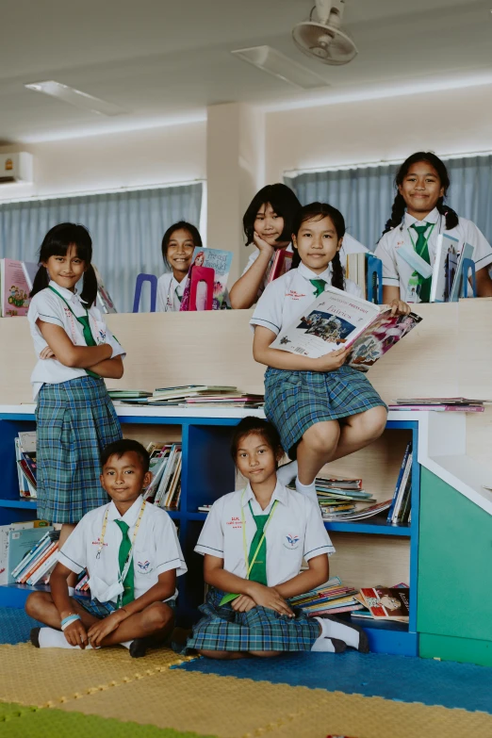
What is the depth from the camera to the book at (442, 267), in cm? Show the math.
Edge pixels: (449, 235), (440, 302)
Actual size across the line of sight ≈ 20.3 cm
Apparent size = sqrt((449 - 440)^2 + (302 - 235)^2) = 68 px
Focal length ≈ 880 px
Depth = focal length * actual size / apparent size = 880 * 20.3 / 68 = 262.7 cm
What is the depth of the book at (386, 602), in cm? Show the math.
Edge pixels: (357, 598), (408, 598)
Actual size across the line of sight ≈ 14.4 cm
Apparent size = 408 - 357 = 51 px
Depth = focal length * actual size / apparent size = 880 * 14.4 / 51 = 248.5 cm
